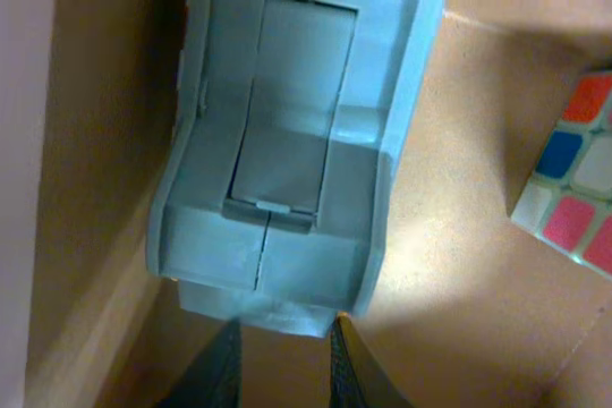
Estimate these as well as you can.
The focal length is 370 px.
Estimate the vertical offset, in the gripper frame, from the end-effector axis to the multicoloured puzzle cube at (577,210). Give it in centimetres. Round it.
It's 2 centimetres up.
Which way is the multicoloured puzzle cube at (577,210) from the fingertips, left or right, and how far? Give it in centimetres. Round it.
9 centimetres right, more or less.
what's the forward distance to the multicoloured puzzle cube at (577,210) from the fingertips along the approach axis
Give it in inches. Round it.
That'd be 1 inch.
